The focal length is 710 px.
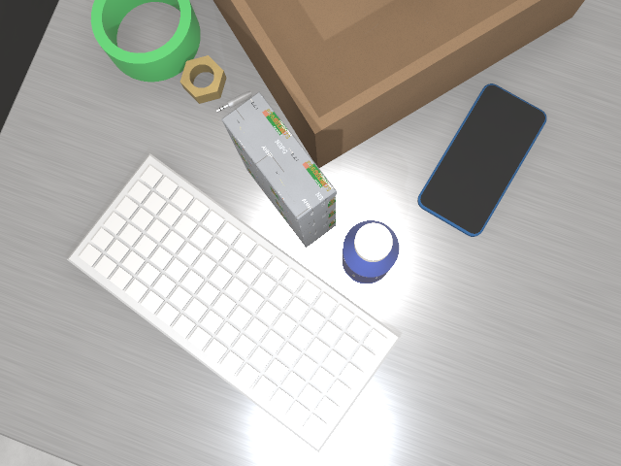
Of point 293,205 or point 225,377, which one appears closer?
point 293,205

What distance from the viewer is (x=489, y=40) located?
2.032ft

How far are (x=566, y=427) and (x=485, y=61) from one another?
35.2 cm

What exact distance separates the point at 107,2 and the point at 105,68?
6.8 cm

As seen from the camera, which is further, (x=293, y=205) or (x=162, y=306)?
(x=162, y=306)

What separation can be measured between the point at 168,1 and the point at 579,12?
16.44 inches

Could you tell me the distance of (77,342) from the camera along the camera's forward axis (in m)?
0.683

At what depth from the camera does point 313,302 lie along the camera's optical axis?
0.668 m

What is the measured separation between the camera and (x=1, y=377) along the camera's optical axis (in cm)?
68.0

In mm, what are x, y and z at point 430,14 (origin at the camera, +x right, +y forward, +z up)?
(121, 718, 222)

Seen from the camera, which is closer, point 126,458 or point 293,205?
point 293,205

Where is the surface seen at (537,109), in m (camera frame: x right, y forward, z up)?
(0.222, 0.695, 0.121)

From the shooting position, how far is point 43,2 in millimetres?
1112

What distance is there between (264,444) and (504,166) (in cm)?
35.0

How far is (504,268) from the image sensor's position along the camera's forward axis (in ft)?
2.233

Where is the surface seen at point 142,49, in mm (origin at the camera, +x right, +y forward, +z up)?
(-172, 726, 188)

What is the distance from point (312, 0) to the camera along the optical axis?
0.725m

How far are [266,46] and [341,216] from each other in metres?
0.184

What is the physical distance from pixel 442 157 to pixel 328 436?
28.6 centimetres

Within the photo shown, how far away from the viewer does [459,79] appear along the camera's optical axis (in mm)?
688

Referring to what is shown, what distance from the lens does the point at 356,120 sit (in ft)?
2.025
